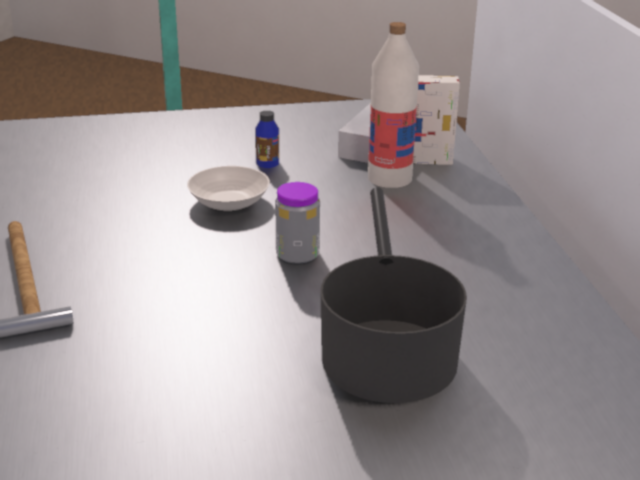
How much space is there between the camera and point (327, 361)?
1.292 meters

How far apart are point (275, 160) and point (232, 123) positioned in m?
0.253

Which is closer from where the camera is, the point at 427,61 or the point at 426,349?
the point at 426,349

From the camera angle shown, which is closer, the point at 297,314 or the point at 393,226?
the point at 297,314

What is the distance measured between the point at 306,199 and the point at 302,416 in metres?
0.412

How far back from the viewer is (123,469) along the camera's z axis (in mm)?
1139

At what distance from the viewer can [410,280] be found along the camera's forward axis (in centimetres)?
138.0

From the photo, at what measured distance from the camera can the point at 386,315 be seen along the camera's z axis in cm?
141.5

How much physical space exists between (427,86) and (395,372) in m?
0.789

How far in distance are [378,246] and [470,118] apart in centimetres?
101.2

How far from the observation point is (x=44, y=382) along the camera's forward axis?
4.218 ft

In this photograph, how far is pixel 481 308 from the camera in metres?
1.458

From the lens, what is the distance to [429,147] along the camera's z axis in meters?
1.910

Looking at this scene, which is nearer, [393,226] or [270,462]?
[270,462]

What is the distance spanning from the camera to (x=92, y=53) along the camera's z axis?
5109 mm

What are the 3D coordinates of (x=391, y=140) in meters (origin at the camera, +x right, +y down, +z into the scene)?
(0.136, -0.189, 1.782)

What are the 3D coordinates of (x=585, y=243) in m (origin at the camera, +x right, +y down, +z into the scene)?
(0.494, 0.007, 1.745)
